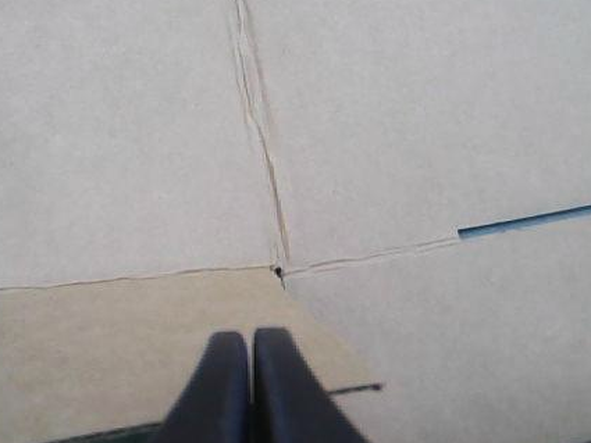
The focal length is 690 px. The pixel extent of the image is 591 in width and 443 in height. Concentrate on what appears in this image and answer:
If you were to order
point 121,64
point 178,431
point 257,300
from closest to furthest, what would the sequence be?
point 178,431 < point 257,300 < point 121,64

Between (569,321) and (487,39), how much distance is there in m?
0.103

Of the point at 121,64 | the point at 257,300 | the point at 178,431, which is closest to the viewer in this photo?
the point at 178,431

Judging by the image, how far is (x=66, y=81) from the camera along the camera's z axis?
0.256m

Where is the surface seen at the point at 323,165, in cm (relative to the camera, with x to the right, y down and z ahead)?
(1.0, -2.0, 24.3)

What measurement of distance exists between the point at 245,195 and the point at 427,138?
6.7 cm

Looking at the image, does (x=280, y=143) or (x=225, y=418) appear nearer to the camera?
(x=225, y=418)

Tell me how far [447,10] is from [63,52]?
147mm

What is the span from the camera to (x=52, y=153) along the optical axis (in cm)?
24.7

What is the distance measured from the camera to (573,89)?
249mm

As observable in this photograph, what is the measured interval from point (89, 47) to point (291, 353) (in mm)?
194

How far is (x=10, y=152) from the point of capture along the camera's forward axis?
248 millimetres

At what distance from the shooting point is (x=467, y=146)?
243mm

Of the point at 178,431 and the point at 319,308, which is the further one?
the point at 319,308

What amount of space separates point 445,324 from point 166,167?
109 millimetres

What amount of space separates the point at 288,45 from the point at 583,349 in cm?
14.4

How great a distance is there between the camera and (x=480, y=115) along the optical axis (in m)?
0.247

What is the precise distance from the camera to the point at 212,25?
262 millimetres

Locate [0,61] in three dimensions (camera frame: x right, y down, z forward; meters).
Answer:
(-0.115, -0.062, 0.260)

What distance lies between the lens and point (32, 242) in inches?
9.33

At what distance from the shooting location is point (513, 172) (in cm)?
24.0

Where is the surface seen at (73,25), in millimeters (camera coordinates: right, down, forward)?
(-87, -77, 263)

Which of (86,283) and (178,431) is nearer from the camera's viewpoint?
(178,431)
